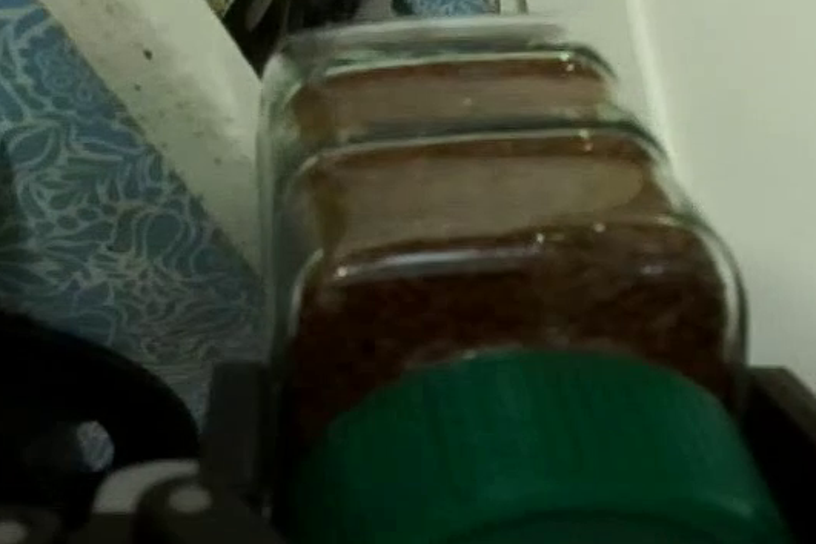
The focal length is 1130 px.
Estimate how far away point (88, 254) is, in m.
0.255
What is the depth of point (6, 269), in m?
0.260
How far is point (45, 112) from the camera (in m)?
0.221
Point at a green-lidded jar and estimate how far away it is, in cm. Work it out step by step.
Pixel: (509, 295)
Edges: (276, 364), (743, 334)
Size in the image = √((743 - 276)² + (364 - 334)²) = 468 px
Real size ≈ 6.2 cm
Depth = focal length · real size / size in the image = 1130 · 6.2 / 468 = 15.0 cm
